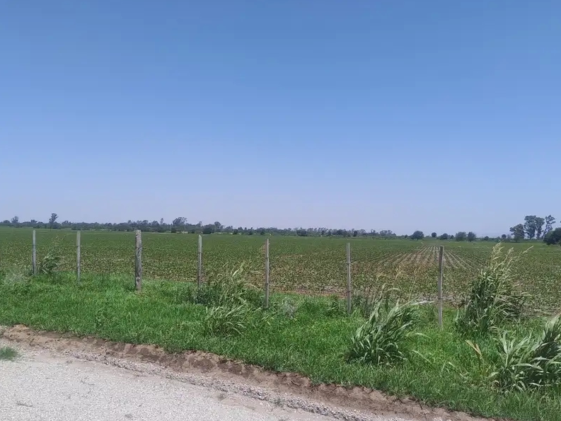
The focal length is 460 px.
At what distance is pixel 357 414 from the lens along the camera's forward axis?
192 inches

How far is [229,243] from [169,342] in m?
60.7

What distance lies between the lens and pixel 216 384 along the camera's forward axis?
575 cm

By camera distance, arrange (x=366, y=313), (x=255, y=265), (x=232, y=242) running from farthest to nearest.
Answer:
(x=232, y=242), (x=255, y=265), (x=366, y=313)

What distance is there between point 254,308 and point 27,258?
25.5 metres

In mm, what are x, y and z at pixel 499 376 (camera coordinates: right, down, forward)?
(2655, 2013, 5420)

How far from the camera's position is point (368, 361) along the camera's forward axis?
615 centimetres

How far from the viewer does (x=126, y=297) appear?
429 inches

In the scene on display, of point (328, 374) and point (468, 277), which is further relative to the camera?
point (468, 277)

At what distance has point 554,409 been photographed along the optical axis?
4.60m

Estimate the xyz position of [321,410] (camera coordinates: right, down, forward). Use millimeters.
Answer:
(460, 2240, 5012)

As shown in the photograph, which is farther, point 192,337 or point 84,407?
point 192,337

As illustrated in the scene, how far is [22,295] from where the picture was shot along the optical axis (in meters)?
11.0

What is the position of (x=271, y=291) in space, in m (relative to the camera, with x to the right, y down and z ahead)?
(-0.28, 2.56, 14.39)

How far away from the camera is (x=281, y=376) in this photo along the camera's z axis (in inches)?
231

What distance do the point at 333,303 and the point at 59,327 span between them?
538cm

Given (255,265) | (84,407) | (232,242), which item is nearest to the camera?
(84,407)

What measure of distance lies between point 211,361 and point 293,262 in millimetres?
28033

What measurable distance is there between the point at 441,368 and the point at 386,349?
0.76 meters

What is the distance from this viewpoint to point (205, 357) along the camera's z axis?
21.4 ft

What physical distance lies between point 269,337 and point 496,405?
361 centimetres

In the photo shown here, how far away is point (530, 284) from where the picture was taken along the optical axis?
2041 cm
